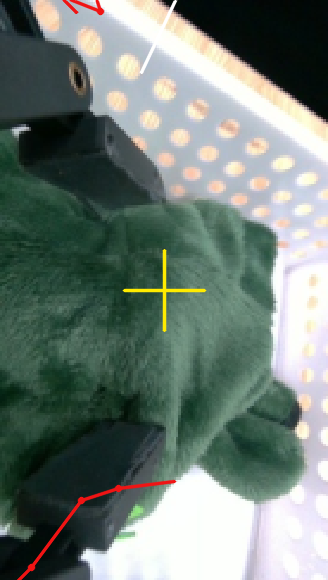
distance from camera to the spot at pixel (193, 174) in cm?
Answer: 14.8
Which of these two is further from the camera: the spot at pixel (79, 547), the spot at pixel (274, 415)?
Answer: spot at pixel (274, 415)
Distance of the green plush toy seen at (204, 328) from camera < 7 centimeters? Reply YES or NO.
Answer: NO
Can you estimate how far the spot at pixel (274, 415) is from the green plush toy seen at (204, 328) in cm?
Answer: 7.4
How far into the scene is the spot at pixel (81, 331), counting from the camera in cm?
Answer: 9.8
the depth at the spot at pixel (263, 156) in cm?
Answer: 13.0
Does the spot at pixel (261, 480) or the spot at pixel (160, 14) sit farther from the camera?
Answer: spot at pixel (160, 14)
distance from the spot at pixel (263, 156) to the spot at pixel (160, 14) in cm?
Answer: 17.9
